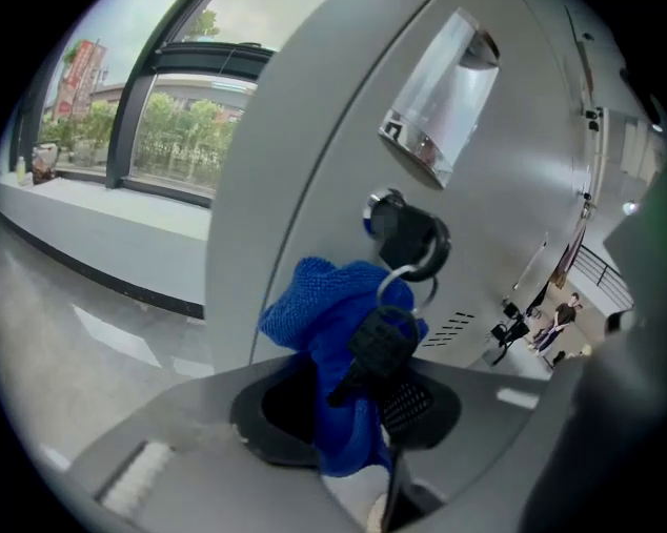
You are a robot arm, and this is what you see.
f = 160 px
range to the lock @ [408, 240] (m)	0.052
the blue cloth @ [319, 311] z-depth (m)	0.073
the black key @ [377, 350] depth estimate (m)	0.067
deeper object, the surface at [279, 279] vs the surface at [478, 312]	surface at [478, 312]
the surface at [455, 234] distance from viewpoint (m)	0.074
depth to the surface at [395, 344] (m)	0.065
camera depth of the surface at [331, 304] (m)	0.074
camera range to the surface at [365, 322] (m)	0.072
